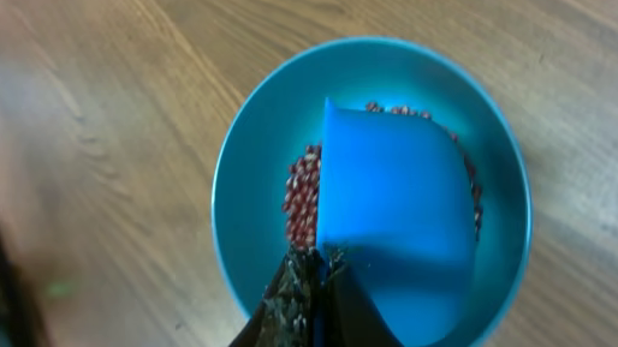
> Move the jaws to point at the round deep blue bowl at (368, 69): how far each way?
Right: 1 inch, up: 0 inches.
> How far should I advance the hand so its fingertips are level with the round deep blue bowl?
6 inches.
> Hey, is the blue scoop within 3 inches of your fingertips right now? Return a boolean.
True
